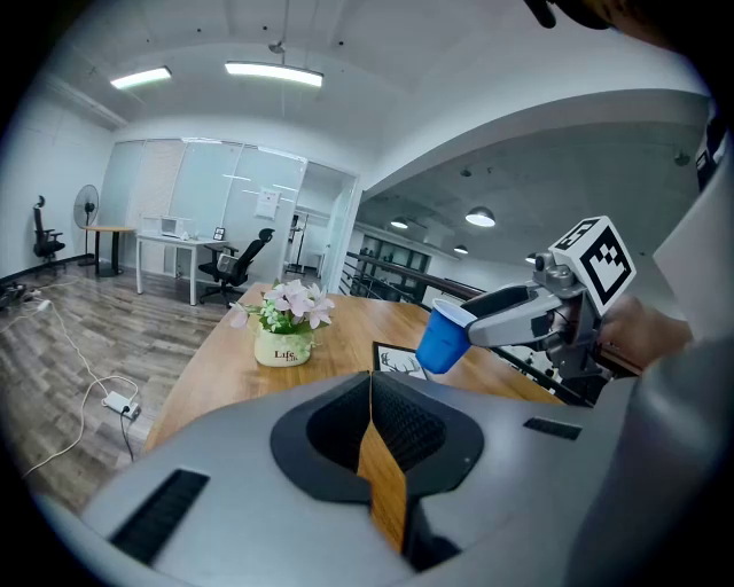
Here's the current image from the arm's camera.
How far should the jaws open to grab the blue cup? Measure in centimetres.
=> 5 cm
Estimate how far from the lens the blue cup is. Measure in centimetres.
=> 17 cm
